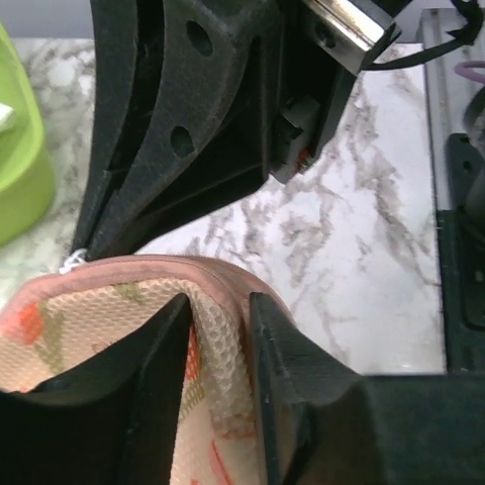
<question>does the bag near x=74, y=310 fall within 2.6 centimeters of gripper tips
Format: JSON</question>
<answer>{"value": false}</answer>
